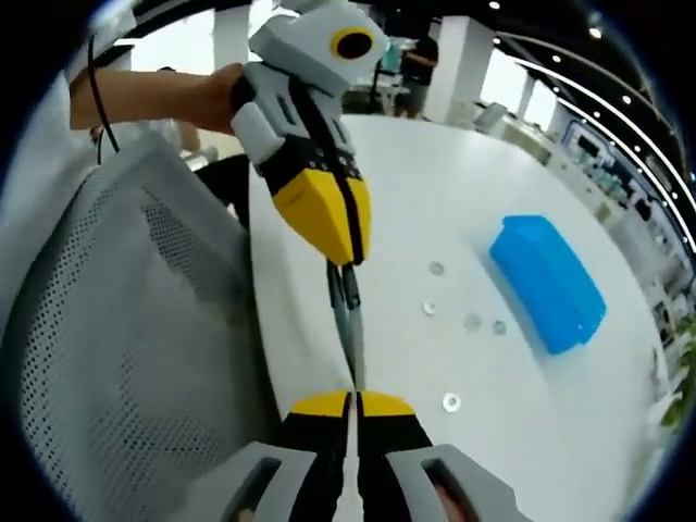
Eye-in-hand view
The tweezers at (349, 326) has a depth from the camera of 12.0 centimetres.
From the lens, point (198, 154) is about 71.1 centimetres away.
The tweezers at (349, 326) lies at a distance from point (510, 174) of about 62.1 centimetres.
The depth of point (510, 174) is 46.1 centimetres.
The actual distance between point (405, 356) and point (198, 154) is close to 104.4 centimetres.
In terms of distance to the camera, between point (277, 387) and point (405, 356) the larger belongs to point (405, 356).
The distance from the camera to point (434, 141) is 49.4 centimetres.
